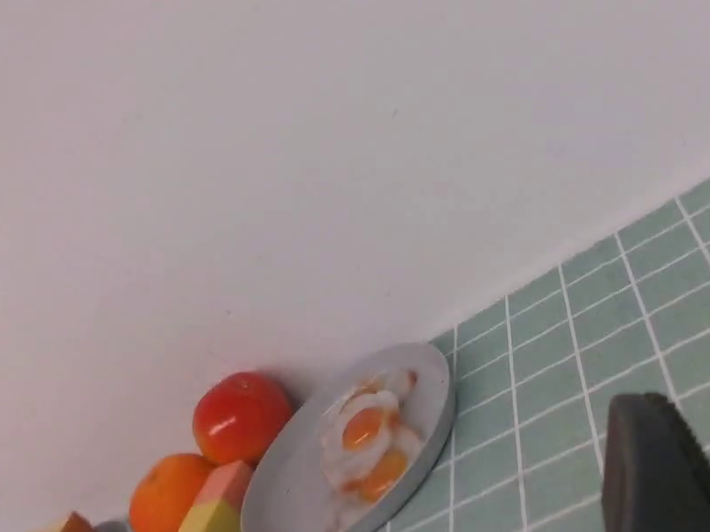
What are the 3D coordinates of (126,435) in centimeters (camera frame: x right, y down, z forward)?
(-20.2, 15.1, 73.3)

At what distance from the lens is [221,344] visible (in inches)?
26.36

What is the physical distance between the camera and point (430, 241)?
0.603 metres

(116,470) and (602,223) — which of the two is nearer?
(602,223)

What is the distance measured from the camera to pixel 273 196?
59.5 centimetres

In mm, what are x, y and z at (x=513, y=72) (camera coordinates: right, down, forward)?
(106, -129, 529)

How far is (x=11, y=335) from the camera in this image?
0.685 metres

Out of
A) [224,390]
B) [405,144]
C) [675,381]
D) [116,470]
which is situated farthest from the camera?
[116,470]

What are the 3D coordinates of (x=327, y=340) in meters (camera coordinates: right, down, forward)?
(-0.022, 0.061, 0.658)

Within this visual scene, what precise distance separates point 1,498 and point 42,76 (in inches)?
16.96

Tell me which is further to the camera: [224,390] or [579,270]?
[224,390]

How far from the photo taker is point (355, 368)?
0.659 m

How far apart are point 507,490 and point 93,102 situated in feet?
1.243

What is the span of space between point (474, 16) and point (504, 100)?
0.200 ft

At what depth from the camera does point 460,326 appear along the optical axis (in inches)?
24.93

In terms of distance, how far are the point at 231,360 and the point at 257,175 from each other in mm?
173

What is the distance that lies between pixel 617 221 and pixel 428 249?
0.142 metres

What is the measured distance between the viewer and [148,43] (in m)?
0.545

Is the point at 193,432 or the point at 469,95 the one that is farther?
the point at 193,432

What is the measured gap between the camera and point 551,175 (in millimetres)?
567

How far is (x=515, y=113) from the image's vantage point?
1.787ft

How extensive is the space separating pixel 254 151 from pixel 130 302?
173 millimetres

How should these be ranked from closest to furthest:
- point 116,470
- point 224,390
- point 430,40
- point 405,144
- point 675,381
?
point 675,381, point 430,40, point 405,144, point 224,390, point 116,470
